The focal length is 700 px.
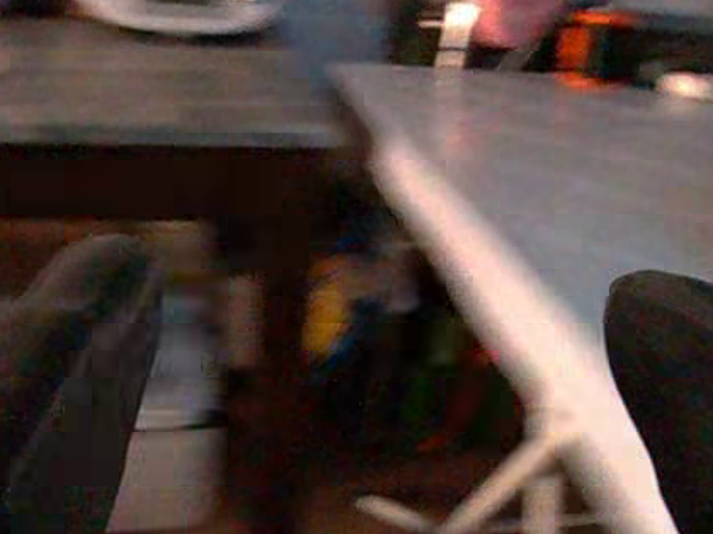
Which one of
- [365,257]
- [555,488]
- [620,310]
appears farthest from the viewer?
[365,257]

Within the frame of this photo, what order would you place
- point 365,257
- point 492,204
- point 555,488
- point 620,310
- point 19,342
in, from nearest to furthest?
point 19,342
point 620,310
point 492,204
point 555,488
point 365,257

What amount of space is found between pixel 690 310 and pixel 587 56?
838 mm

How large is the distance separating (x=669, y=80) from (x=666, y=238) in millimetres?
535

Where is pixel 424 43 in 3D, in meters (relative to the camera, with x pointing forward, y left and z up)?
(0.952, -0.096, 0.315)

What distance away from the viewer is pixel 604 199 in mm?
459

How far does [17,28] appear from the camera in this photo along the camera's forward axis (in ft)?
2.850

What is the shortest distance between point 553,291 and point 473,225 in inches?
3.33

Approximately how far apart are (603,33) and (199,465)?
806mm

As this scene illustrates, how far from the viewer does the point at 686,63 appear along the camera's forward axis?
87.1cm

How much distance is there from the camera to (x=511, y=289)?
345 mm

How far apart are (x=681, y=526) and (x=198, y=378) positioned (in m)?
0.924

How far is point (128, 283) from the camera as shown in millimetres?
85

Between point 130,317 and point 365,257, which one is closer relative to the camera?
point 130,317

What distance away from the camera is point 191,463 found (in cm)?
100.6

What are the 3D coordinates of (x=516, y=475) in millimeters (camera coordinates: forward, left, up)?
(784, -181, -234)

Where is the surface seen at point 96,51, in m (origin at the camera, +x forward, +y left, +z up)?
(0.787, 0.305, 0.253)

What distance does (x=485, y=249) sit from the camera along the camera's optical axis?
1.240 feet

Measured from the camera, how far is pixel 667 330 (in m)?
0.087

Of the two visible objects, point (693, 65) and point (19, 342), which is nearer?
point (19, 342)

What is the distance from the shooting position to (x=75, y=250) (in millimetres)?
89

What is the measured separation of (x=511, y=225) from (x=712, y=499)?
1.091 ft

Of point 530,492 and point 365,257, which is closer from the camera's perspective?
point 530,492
